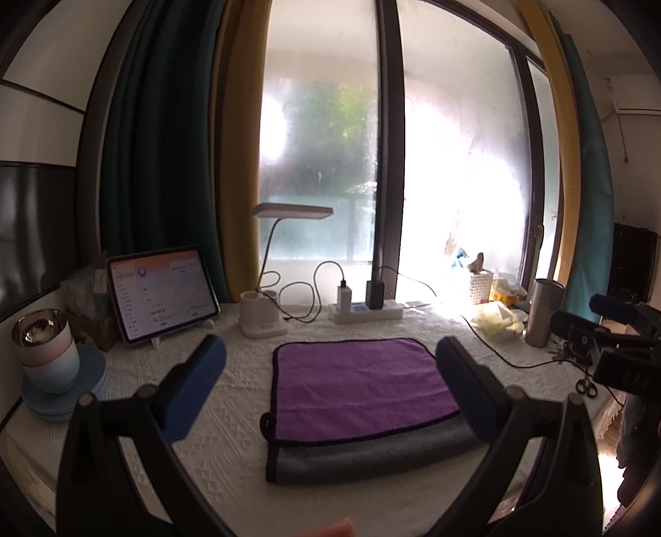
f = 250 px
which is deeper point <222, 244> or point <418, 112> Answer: Point <418, 112>.
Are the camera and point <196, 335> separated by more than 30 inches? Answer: Nope.
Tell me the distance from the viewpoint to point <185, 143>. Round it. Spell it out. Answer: Nineteen inches.
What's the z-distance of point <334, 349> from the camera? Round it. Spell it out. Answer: Nineteen inches.
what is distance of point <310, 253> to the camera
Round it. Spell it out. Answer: Thirty-one inches.
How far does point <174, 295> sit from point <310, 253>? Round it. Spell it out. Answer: Seventeen inches.
